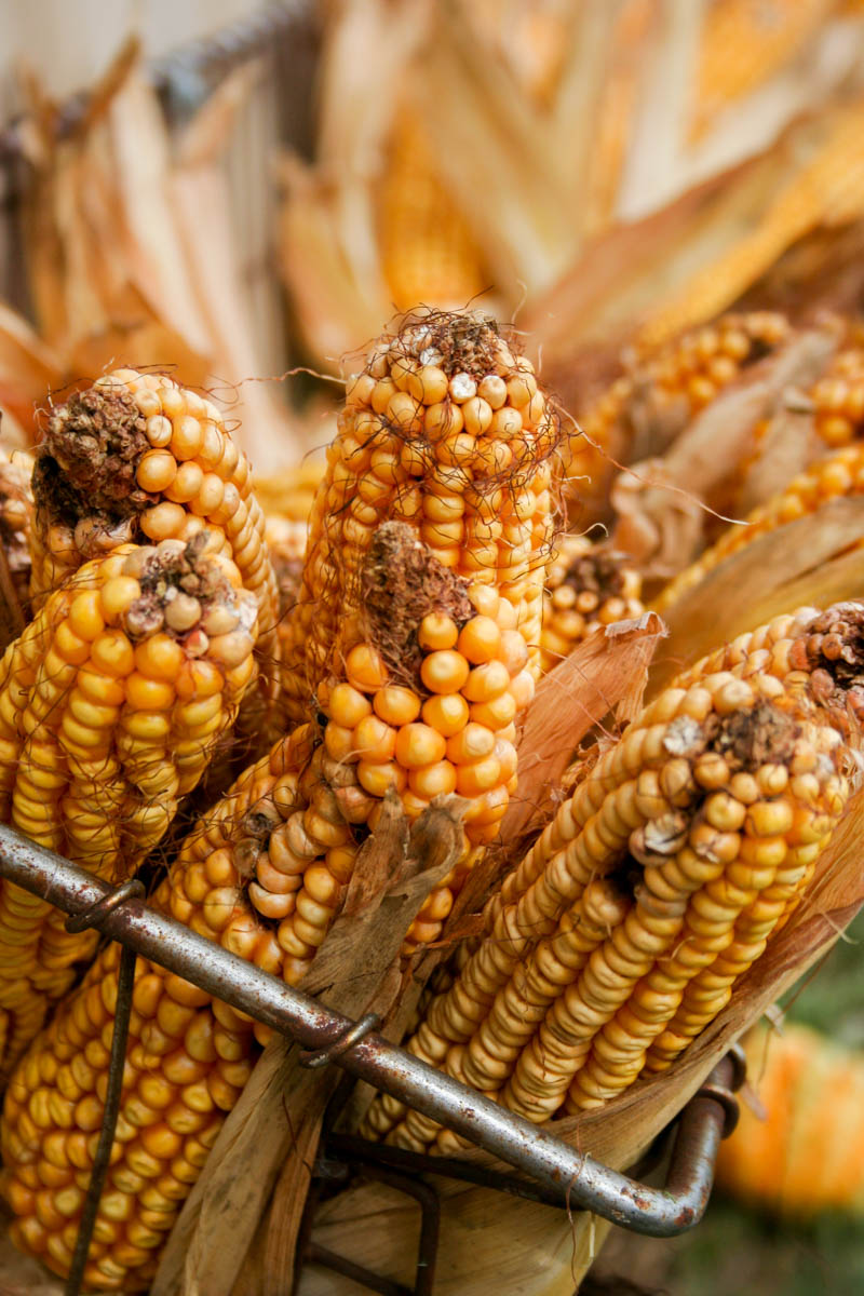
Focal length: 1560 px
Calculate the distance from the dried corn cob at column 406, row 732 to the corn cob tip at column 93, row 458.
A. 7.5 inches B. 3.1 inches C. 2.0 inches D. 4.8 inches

B

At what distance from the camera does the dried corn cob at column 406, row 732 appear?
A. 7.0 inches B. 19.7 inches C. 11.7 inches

C

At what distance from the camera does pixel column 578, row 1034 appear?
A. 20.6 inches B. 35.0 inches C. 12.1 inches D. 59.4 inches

C

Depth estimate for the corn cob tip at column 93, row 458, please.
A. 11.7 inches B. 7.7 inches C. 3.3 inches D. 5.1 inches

A

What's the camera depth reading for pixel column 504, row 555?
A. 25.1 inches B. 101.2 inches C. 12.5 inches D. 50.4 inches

C

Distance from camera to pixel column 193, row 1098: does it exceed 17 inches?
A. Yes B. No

B

